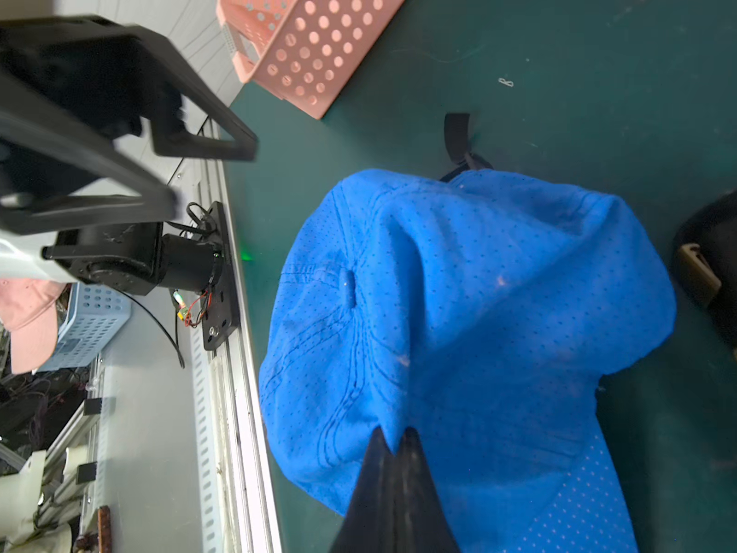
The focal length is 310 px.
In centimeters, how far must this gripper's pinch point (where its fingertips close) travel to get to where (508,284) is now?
5.8

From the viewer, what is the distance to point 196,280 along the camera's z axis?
1.327 feet

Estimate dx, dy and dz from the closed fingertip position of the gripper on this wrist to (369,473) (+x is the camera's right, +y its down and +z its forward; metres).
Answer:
(-0.007, -0.009, -0.028)

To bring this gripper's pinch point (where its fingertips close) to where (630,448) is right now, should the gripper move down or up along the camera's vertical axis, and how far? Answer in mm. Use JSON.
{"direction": "down", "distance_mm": 27}

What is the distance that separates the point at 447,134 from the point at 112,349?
31.26 inches

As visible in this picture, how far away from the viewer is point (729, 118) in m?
0.135

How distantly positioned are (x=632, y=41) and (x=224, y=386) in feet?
1.500

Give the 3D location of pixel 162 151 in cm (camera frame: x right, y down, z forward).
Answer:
(-12.2, -7.0, 19.2)

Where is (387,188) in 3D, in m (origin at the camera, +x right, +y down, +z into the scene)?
(0.007, -0.029, 0.108)

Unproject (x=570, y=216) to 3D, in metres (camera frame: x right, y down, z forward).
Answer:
(0.071, -0.020, 0.104)

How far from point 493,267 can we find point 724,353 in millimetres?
129

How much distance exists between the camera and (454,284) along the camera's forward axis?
8.4 centimetres

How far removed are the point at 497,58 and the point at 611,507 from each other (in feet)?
0.860

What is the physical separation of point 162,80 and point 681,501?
31.8 cm

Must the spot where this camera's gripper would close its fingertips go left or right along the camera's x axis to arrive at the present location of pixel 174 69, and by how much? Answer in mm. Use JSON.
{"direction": "left", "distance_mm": 115}

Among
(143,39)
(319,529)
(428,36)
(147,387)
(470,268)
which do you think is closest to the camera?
(470,268)

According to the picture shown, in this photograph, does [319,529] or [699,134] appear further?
[319,529]

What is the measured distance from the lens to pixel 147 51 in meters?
0.170

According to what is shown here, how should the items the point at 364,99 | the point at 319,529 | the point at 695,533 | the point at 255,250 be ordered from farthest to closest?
the point at 255,250
the point at 364,99
the point at 319,529
the point at 695,533

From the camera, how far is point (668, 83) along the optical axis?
153 mm

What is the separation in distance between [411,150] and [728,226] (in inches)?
7.87

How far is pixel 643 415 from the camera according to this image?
138mm

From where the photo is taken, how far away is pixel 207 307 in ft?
1.345

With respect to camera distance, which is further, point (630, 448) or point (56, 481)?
point (56, 481)

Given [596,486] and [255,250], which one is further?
[255,250]

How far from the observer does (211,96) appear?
0.627 feet

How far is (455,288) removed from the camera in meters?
0.083
